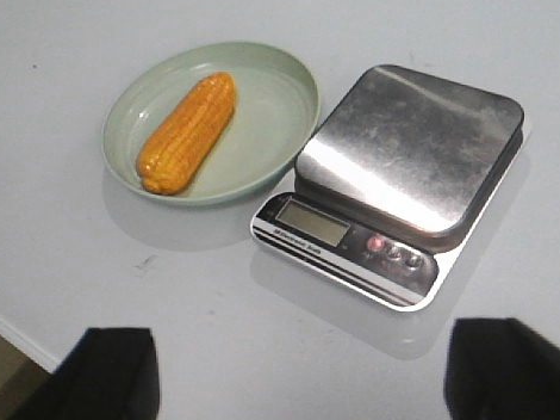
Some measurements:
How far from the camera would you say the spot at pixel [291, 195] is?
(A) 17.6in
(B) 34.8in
(A)
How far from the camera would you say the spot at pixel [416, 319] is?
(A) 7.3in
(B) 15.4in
(B)
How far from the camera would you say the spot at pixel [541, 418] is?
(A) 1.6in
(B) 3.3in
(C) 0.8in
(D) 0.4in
(B)
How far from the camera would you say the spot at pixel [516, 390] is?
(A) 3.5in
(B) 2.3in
(A)
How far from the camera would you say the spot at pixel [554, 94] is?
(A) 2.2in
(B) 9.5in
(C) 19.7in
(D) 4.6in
(C)
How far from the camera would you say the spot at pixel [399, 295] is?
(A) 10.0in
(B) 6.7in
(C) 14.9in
(C)
